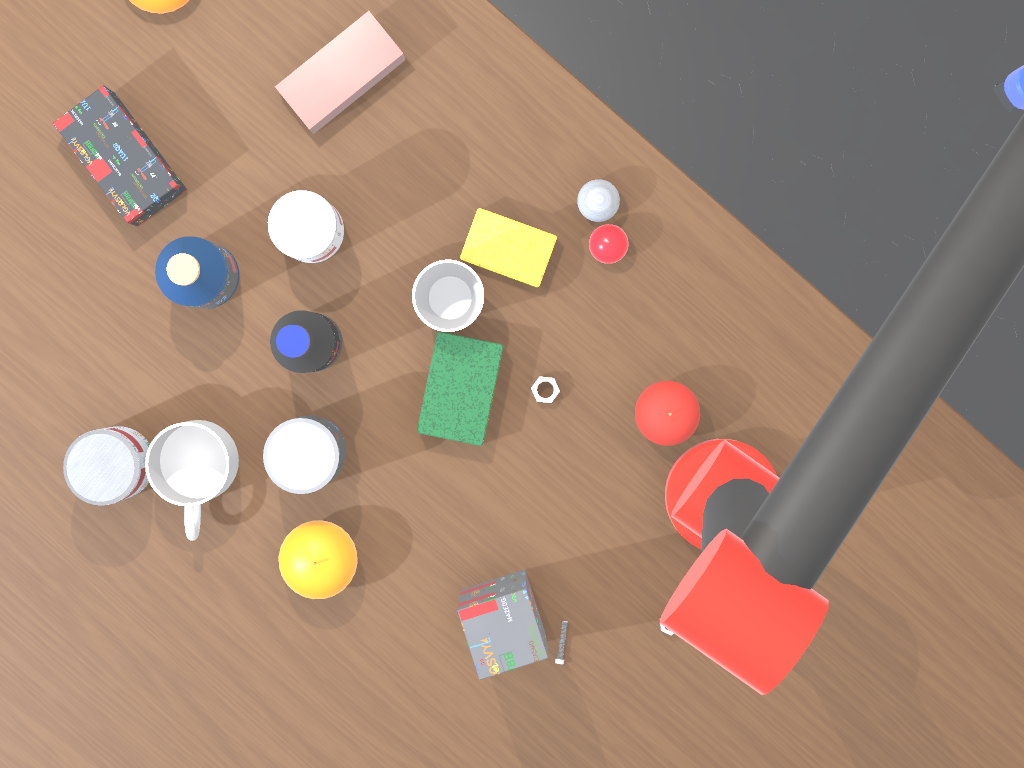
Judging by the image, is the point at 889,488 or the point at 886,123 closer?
the point at 889,488

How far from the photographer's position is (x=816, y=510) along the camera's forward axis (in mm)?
1768

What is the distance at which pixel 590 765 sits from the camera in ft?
7.831

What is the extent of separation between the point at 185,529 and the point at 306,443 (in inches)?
6.20

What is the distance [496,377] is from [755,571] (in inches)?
25.40

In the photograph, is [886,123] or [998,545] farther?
[886,123]

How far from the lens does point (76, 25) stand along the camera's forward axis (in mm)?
2377

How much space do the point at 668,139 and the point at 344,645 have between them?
1.027 metres

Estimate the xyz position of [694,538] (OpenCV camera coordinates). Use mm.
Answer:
(183, 155, 2349)

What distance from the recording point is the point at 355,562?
2.339m

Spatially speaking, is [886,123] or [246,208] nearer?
[246,208]

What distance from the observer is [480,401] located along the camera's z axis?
2.346 metres

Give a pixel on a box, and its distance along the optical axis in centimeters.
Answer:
[502,624], 219.0 centimeters

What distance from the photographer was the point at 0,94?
2.378 m

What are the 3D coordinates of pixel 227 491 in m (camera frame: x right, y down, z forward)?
(-0.290, 0.110, 2.383)

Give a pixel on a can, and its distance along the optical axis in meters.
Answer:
(106, 465), 2.272 meters

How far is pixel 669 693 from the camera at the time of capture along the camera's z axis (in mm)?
2386

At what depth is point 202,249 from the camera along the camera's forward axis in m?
2.244

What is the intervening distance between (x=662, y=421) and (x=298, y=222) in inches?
16.15
